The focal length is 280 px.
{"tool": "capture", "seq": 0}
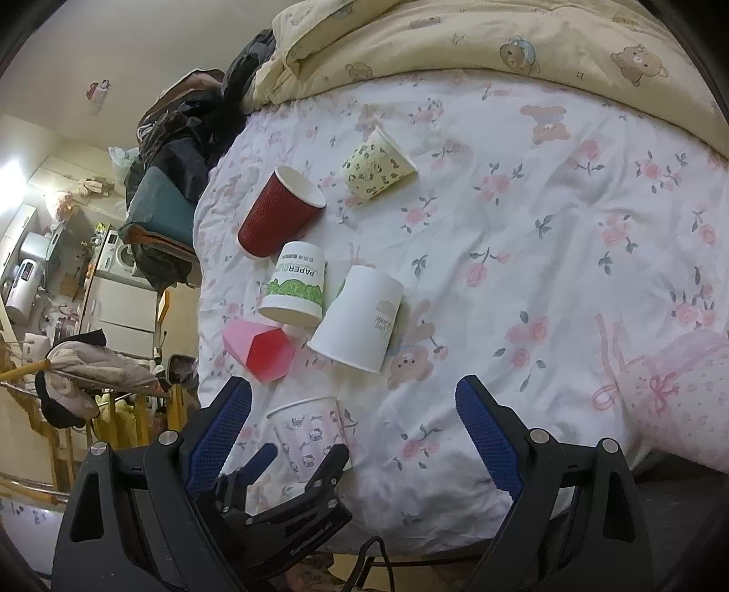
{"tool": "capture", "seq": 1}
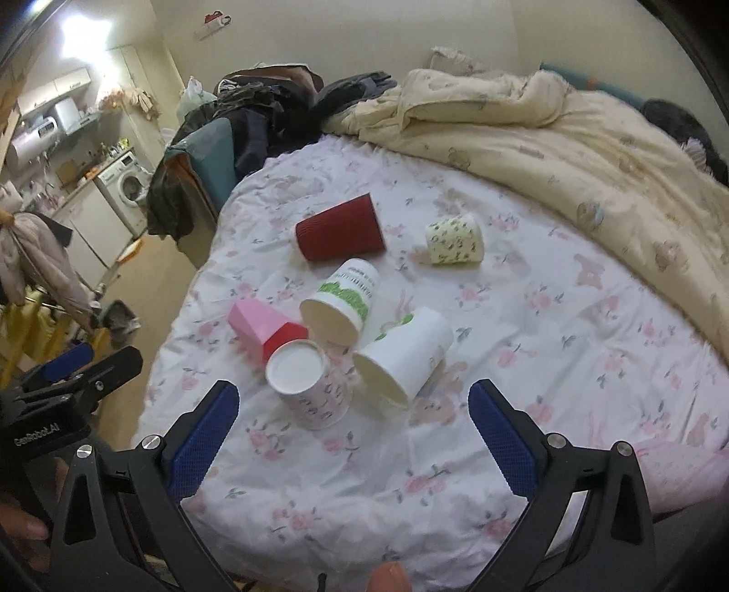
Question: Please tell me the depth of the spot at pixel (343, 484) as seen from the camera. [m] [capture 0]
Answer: about 0.228 m

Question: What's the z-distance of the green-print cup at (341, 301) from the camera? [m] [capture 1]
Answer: about 0.279 m

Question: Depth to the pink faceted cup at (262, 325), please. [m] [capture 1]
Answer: about 0.284 m

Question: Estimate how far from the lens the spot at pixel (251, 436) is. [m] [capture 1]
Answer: about 0.256 m

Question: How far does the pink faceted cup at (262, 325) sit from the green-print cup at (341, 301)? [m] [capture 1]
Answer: about 0.088 m

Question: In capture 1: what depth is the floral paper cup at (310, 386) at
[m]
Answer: about 0.215 m

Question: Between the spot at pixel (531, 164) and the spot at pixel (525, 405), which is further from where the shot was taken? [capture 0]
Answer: the spot at pixel (531, 164)

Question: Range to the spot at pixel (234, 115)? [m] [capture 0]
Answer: about 0.768 m

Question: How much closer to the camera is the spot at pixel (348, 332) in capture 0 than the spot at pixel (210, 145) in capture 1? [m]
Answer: 0.323 m

